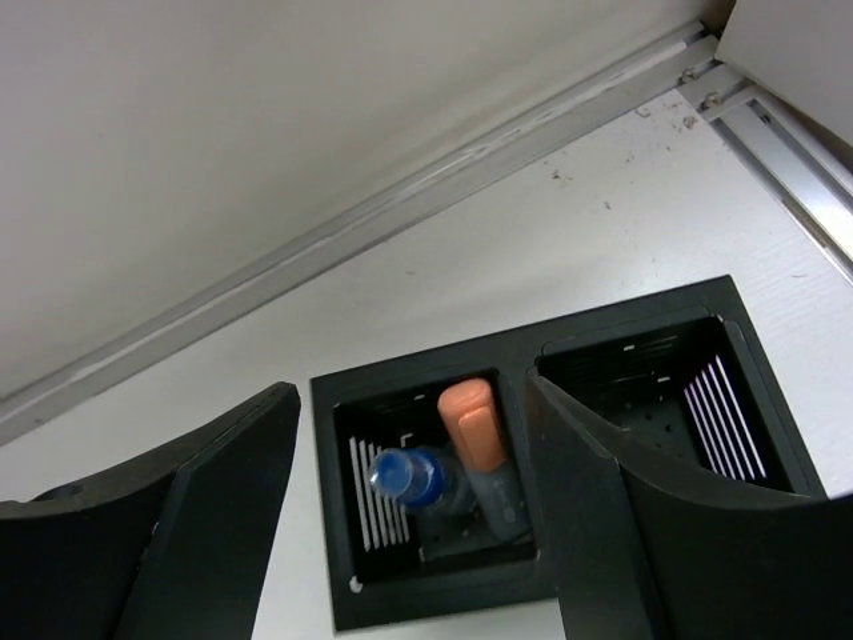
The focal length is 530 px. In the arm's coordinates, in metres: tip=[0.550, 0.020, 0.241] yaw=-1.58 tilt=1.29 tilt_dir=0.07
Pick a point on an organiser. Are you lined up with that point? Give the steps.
Organiser: at (440, 602)
Spot straight below the gripper: (469, 446)
Offset right in the image: about -0.012 m
Offset up in the image: about -0.059 m
Image right, in the arm's axes = (cos(yaw), sin(yaw)) = (cos(-1.58), sin(-1.58)) = (-0.009, -1.000)
Image up, in the arm's axes = (-sin(yaw), cos(yaw)) = (1.000, -0.009)
Move = offset right * image right + offset up * image up = -0.012 * (-0.009, -1.000) + (-0.059) * (1.000, -0.009) = (-0.059, 0.013) m
New position = tip + move = (0.550, 0.020) + (-0.059, 0.013) = (0.491, 0.033) m
Distance to move = sqrt((-0.059)^2 + 0.013^2) = 0.060 m
Lined up (within 0.02 m)? 0.060 >= 0.02, so no
